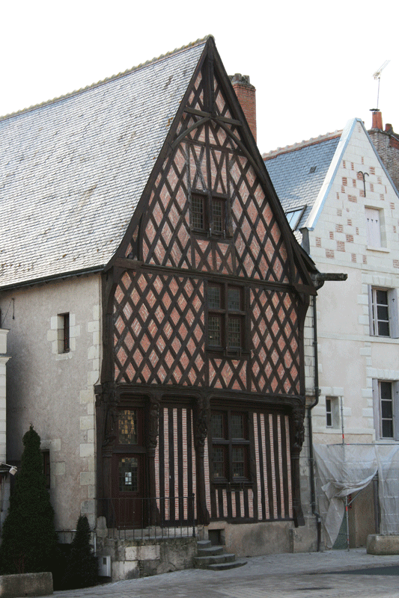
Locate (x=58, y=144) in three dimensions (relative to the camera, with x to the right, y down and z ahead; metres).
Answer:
(-3.69, -4.05, 26.89)

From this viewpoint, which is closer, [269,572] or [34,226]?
[269,572]

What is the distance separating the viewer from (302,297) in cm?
2506

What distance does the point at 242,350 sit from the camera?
23.7 meters

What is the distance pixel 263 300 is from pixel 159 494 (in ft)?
18.1

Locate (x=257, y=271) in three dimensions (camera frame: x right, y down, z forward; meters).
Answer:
(1.39, -0.65, 24.41)

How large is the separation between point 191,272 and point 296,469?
544 centimetres

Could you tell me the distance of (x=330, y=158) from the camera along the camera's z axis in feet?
91.6

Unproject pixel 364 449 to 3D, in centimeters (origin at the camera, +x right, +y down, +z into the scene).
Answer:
(410, 376, 2555)

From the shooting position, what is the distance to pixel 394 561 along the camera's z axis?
2172 cm

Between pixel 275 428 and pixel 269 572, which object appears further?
pixel 275 428

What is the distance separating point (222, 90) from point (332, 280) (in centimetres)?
555

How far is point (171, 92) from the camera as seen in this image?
2412 cm

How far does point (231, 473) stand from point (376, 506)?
4955 millimetres

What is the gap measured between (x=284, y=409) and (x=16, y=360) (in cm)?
646

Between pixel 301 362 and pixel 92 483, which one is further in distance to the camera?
pixel 301 362

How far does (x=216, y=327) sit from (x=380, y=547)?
20.1ft

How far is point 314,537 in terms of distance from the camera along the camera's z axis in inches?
966

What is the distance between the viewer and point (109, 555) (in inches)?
806

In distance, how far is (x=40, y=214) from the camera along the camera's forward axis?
25219mm

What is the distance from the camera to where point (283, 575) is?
19781mm
